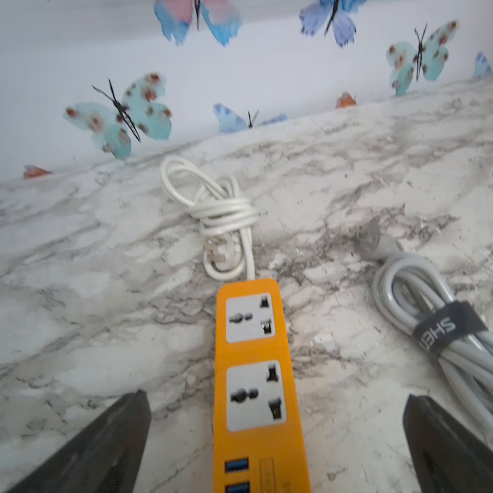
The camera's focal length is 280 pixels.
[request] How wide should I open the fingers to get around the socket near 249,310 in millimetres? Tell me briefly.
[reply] It measures about 34 mm.
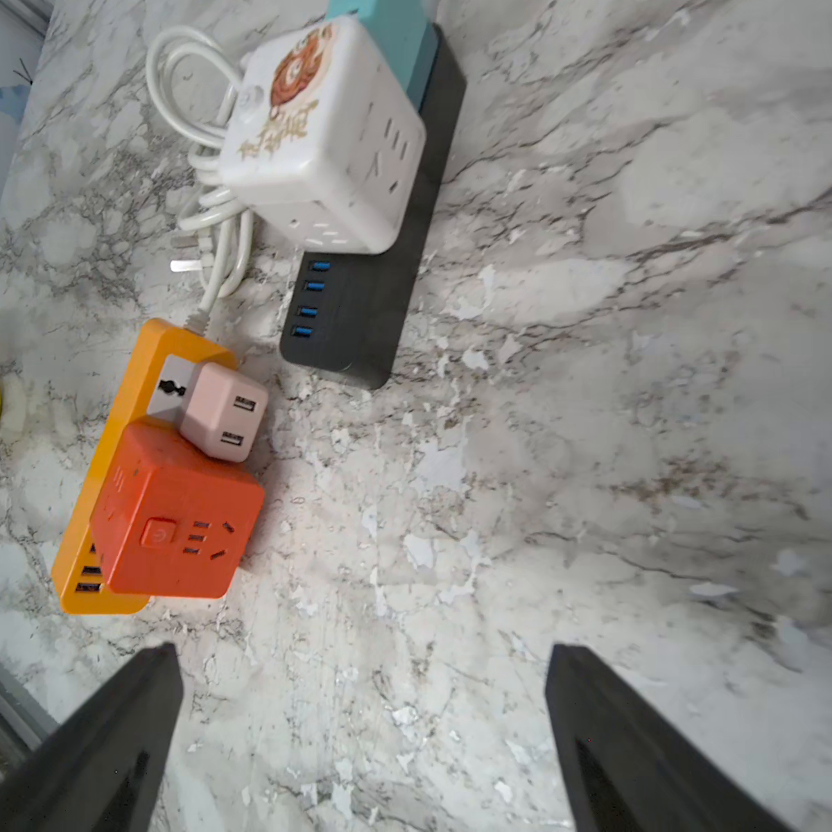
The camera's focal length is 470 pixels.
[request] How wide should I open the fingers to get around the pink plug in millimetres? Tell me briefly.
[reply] It measures about 42 mm.
